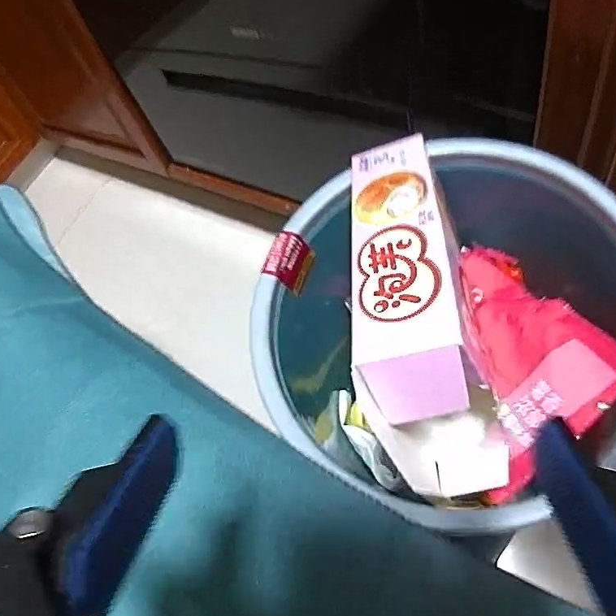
width of the pink box @ [405, 326] in scene: 5 cm
range to the teal trash bin @ [522, 201]: 32 cm
direct distance the teal trash bin @ [522, 201]–the pink box @ [405, 326]: 17 cm
